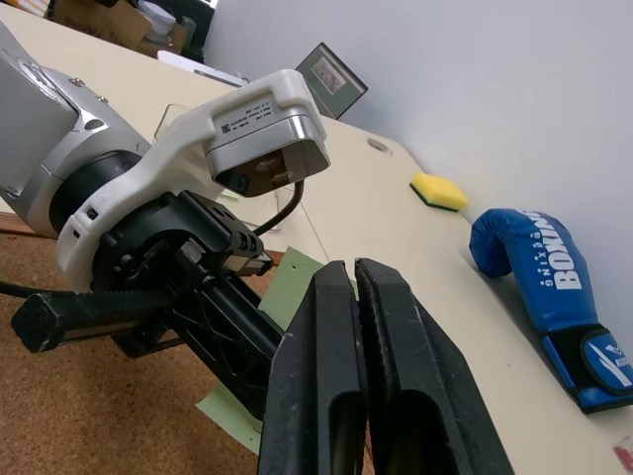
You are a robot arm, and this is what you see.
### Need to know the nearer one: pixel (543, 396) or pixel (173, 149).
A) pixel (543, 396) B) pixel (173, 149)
B) pixel (173, 149)

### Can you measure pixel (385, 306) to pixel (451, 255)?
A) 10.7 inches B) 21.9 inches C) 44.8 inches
B) 21.9 inches

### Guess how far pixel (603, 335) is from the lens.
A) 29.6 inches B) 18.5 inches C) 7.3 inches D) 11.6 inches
B) 18.5 inches

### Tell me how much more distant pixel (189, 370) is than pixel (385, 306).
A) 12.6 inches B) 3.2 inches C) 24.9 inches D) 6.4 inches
D) 6.4 inches

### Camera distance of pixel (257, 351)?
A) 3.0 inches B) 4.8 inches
B) 4.8 inches

